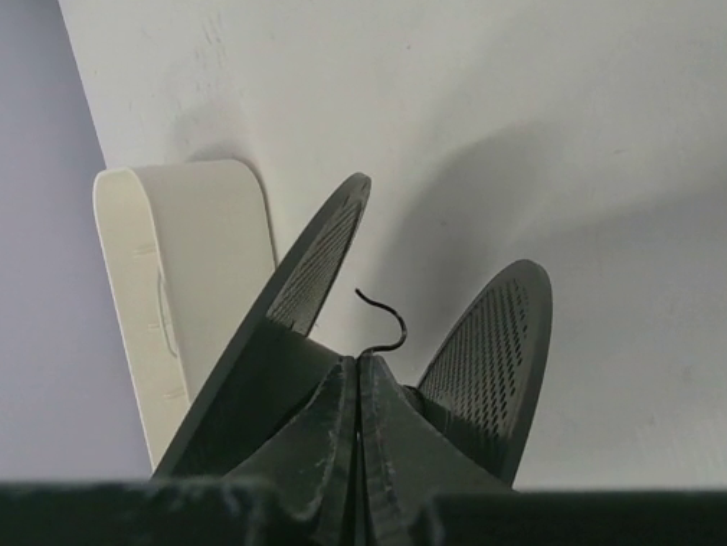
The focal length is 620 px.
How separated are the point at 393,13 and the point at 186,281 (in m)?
0.191

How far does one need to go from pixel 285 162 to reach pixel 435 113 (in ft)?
0.417

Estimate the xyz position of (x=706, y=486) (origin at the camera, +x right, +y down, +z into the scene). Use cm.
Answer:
(12.4, 7.7, 22.2)

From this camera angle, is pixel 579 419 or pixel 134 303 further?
pixel 134 303

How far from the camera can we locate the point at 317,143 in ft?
1.156

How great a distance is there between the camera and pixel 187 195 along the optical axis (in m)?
0.370

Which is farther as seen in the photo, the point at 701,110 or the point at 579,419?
the point at 579,419

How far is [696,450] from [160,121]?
44.1cm

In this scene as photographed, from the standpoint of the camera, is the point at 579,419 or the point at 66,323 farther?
the point at 66,323

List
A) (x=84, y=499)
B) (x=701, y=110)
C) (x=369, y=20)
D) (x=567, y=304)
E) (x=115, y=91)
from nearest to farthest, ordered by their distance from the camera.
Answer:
(x=84, y=499) < (x=701, y=110) < (x=567, y=304) < (x=369, y=20) < (x=115, y=91)

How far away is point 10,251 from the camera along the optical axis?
0.616 metres

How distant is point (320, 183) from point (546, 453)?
18.9 cm

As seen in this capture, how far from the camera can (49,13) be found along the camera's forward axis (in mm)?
675

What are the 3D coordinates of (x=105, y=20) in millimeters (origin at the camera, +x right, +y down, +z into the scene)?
(-227, -221, 540)

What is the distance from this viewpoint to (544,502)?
1.22 inches

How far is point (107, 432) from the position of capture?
0.641 metres

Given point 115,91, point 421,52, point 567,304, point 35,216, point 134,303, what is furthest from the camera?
point 35,216

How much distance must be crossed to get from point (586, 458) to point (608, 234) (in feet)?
0.319

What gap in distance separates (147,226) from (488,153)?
0.911 ft

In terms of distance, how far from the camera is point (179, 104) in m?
0.470

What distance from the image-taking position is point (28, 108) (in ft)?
2.124

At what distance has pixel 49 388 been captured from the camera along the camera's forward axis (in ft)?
2.021

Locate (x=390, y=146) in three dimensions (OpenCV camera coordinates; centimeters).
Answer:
(1.2, -6.3, 30.7)
